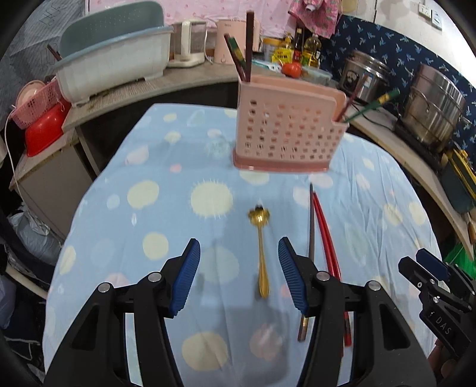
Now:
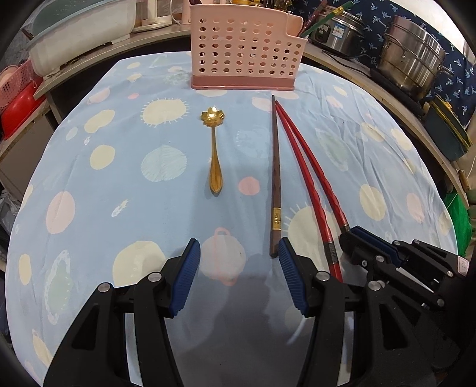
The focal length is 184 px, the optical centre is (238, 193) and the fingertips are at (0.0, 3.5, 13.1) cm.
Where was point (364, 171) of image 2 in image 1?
[378, 263]
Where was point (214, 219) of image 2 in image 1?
[261, 317]
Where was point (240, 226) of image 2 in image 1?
[280, 322]
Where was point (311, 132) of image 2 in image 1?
[341, 228]
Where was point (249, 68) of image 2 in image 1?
[292, 153]
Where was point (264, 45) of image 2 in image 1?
[308, 132]
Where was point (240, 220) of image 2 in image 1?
[280, 317]
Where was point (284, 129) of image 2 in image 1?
[319, 230]
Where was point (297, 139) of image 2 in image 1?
[328, 240]
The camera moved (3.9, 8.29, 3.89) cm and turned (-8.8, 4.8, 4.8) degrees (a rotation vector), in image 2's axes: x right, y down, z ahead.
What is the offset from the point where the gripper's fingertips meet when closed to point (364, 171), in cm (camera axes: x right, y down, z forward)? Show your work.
Match in image 1: (378, 263)
Lens distortion: too large to triangulate
Depth: about 19.2 cm
Right of the camera: about 16.1 cm
Down from the camera: about -2.7 cm
Offset = (right, down, depth) - fingertips = (16.1, -2.7, 19.2) - (0.0, 3.5, 13.1) = (16.1, -6.2, 6.1) cm
Between the fingers? no
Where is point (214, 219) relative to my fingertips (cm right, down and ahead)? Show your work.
Match in image 1: (261, 317)
Lens distortion: too large to triangulate
Depth: about 14.2 cm
Right of the camera = (x - centre x) * depth / focal length = (214 - 238) * 14.2 / 184 = -1.9 cm
Down from the camera = (y - centre y) * depth / focal length = (219 - 193) * 14.2 / 184 = 2.0 cm
Offset = (right, down, depth) - fingertips = (-1.9, 2.0, 14.2) - (0.0, 3.5, 13.1) = (-1.9, -1.5, 1.1) cm
Between the fingers? maybe
